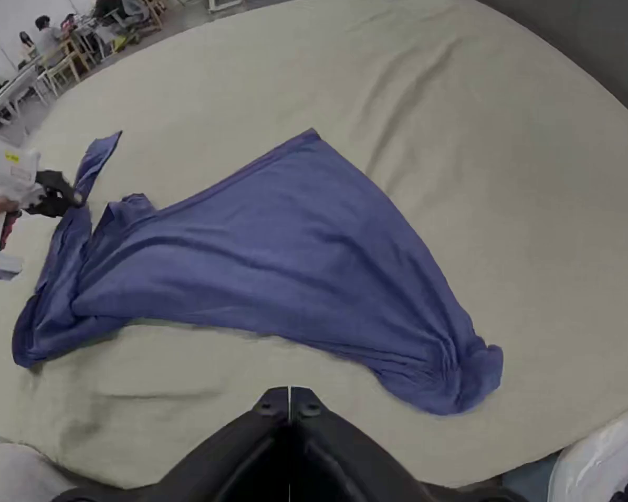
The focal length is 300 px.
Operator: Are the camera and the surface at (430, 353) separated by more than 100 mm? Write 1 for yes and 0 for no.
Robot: 1
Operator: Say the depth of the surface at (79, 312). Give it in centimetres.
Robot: 30
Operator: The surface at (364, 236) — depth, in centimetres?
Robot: 31
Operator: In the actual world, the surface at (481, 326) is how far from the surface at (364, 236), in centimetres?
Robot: 15
